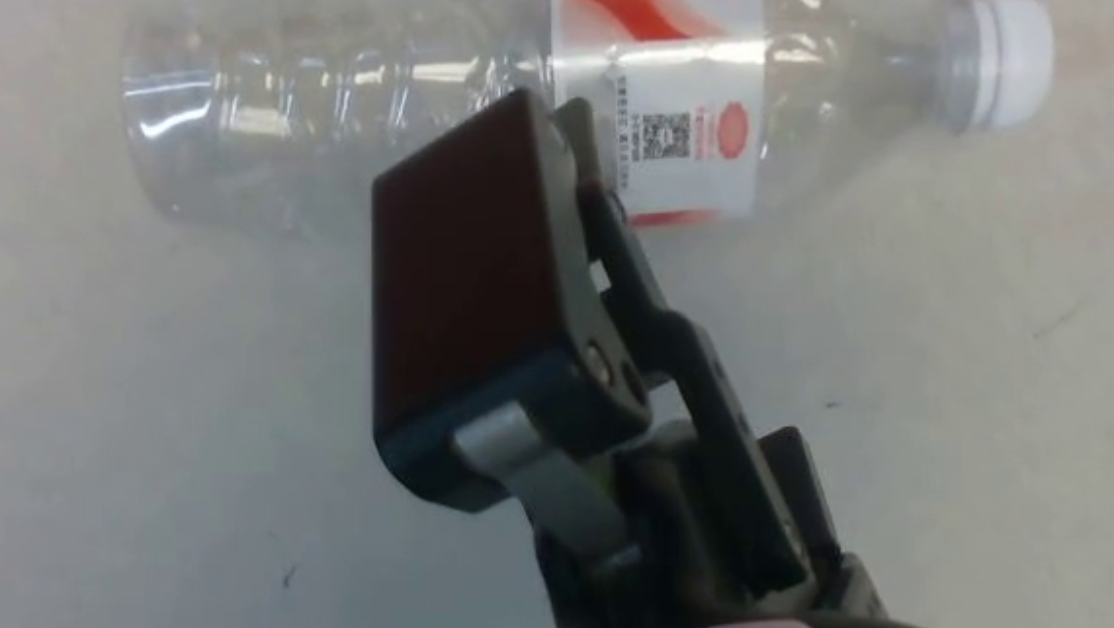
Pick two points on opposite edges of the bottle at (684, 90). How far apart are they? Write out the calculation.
Actual size ≈ 22.1 cm
Opposite edges: (123, 106), (1049, 81)
Size in the image = √((1049 − 123)² + (106 − 81)²) = 926 px
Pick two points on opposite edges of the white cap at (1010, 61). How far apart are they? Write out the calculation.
Actual size ≈ 1.8 cm
Opposite edges: (979, 61), (1053, 62)
Size in the image = √((1053 − 979)² + (62 − 61)²) = 74 px
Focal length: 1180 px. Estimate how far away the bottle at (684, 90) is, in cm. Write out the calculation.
Depth = focal length × actual size / size in the image = 1180 × 22.1 / 926 = 28.2 cm
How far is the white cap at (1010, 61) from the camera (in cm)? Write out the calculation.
Depth = focal length × actual size / size in the image = 1180 × 1.8 / 74 = 28.7 cm
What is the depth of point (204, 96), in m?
0.28
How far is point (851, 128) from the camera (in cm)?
28.8
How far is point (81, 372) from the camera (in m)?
0.42
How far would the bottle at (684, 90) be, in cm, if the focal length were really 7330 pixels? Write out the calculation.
Depth = focal length × actual size / size in the image = 7330 × 22.1 / 926 = 174.9 cm
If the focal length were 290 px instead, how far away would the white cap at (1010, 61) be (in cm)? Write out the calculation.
Depth = focal length × actual size / size in the image = 290 × 1.8 / 74 = 7.1 cm
